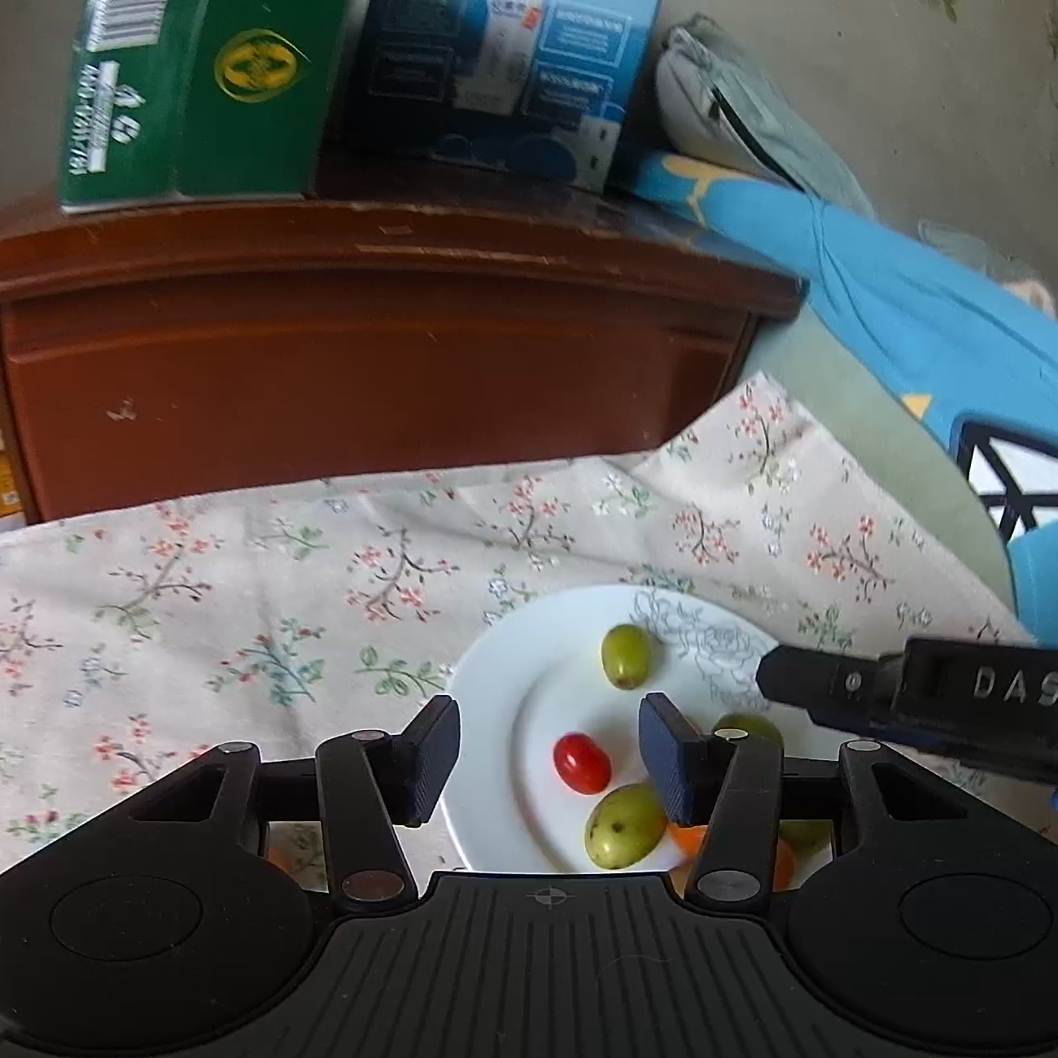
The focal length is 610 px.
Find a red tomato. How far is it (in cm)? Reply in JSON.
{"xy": [580, 762], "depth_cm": 22.7}
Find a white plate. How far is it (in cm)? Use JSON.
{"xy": [531, 681], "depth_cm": 26.2}
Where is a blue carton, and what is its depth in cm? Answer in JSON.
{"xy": [521, 86], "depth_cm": 37.8}
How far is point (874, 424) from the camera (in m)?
0.326
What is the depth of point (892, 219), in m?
0.793
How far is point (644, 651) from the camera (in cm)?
27.0
